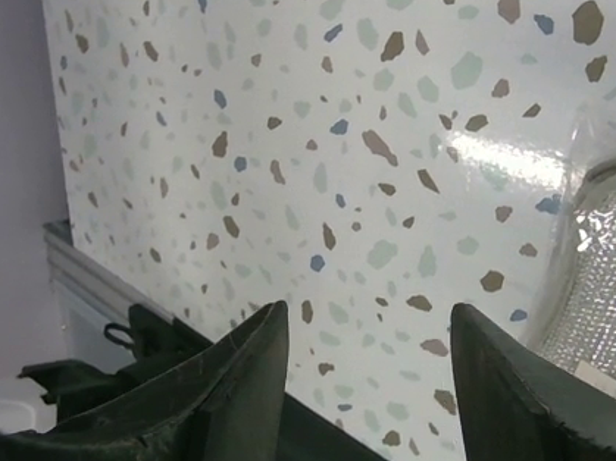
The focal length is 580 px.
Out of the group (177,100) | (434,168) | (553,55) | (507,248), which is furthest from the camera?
(177,100)

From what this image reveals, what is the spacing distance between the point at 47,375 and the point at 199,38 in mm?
296

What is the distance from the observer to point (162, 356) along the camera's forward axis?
22.27 inches

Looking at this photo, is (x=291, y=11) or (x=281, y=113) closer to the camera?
(x=291, y=11)

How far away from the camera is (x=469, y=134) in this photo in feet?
1.02

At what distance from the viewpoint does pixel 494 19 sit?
28.5 centimetres

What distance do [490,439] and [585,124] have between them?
8.58 inches

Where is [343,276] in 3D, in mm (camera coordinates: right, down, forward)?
(26, 33, 411)

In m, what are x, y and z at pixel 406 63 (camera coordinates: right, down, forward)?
(0.056, -0.095, 0.328)

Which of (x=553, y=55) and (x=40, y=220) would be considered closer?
(x=553, y=55)

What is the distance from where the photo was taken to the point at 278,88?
406 millimetres

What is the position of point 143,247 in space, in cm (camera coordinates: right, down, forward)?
(-16.3, 1.7, 60.1)

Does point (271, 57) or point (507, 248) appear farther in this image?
point (271, 57)

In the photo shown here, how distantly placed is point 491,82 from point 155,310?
43.9 cm

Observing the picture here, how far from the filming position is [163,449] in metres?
0.06

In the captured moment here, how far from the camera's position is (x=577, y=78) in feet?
0.86

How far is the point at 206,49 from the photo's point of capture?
0.45 m

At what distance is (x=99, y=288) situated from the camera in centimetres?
69.2

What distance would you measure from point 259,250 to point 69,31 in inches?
11.97

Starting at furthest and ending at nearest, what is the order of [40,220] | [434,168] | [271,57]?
[40,220]
[271,57]
[434,168]

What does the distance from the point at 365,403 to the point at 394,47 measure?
10.03 inches

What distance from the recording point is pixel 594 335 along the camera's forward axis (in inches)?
9.06

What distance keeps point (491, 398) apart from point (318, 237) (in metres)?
0.33
